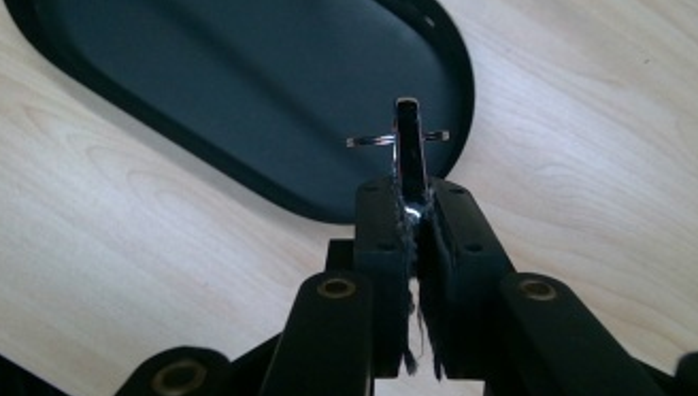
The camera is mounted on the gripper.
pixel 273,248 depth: 30.0 cm
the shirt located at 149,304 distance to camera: shirt not visible
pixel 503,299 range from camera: 7.0 cm
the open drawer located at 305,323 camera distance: open drawer not found
